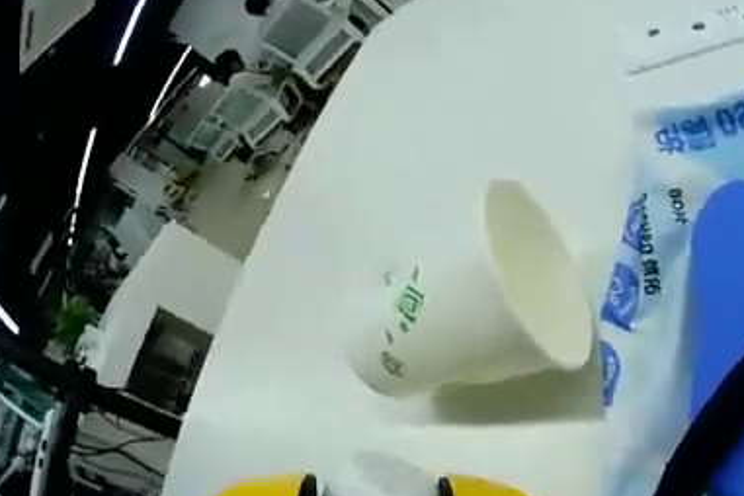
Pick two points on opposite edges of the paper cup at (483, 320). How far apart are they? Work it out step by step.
True size ≈ 8.9 cm
Opposite edges: (399, 396), (565, 247)
Apparent size = sqrt((565 - 399)^2 + (396 - 247)^2) = 223 px
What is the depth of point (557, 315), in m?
0.131
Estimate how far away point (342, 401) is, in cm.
24.2
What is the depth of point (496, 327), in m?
0.116
